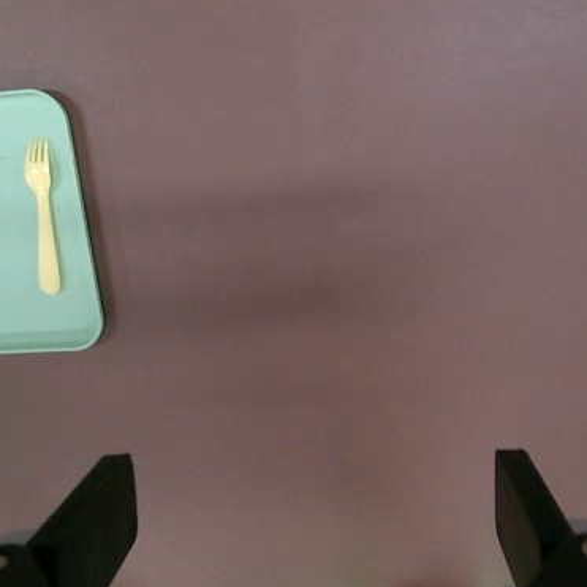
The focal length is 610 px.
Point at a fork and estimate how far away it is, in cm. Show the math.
Pixel: (38, 157)
Edges: (34, 138), (48, 292)
Apparent size = sqrt((48 - 34)**2 + (292 - 138)**2) = 155 px
Real size ~ 15.6 cm
Depth = focal length * real size / apparent size = 610 * 15.6 / 155 = 61.4 cm
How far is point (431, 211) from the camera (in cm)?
57.4
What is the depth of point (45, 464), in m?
0.69
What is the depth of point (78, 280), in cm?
62.0
